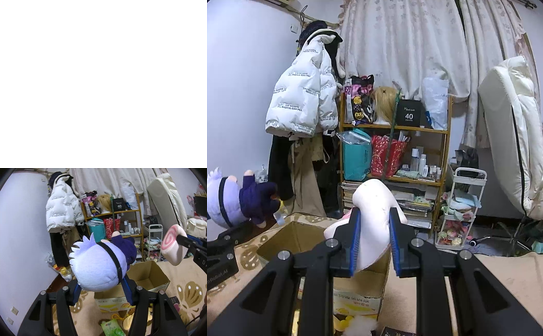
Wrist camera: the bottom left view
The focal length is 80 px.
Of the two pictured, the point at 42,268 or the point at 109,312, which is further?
the point at 42,268

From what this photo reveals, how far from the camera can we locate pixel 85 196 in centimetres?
74.3

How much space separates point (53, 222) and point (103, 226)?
56.7 cm

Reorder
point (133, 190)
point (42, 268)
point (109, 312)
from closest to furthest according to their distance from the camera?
1. point (109, 312)
2. point (133, 190)
3. point (42, 268)

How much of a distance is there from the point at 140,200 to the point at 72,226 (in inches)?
40.92

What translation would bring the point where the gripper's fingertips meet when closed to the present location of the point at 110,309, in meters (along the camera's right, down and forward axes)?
(0.027, 0.162, 0.093)

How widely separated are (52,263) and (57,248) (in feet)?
0.723

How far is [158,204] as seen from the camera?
2.258 feet

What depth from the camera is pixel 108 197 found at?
80.0 cm

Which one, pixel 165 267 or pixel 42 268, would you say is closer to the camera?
pixel 165 267

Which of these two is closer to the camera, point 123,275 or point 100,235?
point 123,275

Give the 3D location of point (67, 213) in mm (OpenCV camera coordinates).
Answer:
(-317, -353, 618)

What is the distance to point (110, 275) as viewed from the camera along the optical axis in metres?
0.076

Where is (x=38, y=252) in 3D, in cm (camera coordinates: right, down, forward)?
(-81.5, 0.2, 78.7)

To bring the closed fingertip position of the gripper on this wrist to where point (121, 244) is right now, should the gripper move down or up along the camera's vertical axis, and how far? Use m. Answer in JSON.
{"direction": "up", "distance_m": 0.045}

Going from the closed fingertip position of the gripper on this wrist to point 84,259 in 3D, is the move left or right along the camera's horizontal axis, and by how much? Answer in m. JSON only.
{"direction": "left", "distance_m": 0.018}

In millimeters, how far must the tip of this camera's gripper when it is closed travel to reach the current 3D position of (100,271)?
58

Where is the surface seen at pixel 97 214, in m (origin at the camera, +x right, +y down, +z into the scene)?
(-0.054, -0.465, 0.905)

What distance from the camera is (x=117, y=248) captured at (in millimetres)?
91

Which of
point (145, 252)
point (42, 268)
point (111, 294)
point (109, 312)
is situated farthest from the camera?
point (145, 252)

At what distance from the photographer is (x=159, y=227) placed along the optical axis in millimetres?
705

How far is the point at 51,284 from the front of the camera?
36.21 inches

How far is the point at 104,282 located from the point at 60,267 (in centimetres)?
102.3

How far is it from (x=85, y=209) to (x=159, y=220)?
1106 millimetres

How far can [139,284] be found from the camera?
321 mm

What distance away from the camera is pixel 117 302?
0.202 meters

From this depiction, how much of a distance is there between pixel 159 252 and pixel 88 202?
134.2cm
